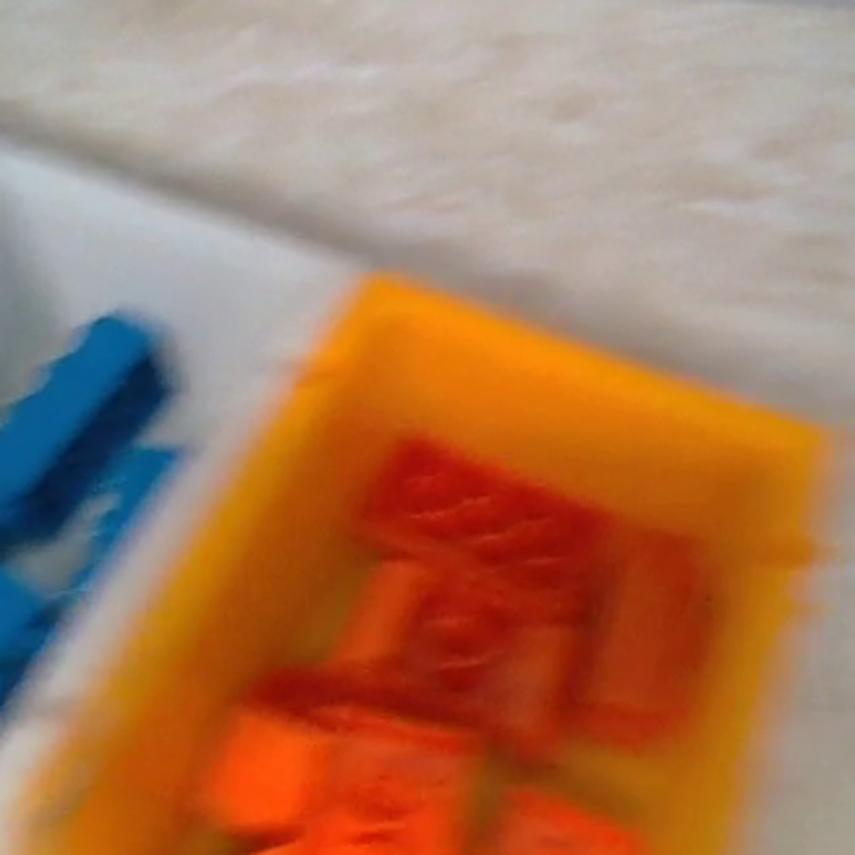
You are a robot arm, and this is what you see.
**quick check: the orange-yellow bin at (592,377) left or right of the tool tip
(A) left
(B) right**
B

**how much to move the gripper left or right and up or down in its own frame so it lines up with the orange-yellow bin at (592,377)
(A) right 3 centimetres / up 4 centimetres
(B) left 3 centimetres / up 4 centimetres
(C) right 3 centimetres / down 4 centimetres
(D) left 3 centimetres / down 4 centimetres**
C

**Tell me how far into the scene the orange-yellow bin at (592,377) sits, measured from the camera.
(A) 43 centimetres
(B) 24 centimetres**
B

